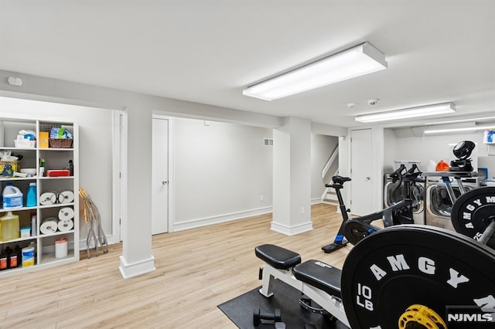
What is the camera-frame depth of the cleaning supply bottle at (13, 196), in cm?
274.2
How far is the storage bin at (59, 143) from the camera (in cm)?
304.1
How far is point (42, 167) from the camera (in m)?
2.99
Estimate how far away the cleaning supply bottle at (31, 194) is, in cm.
286.7
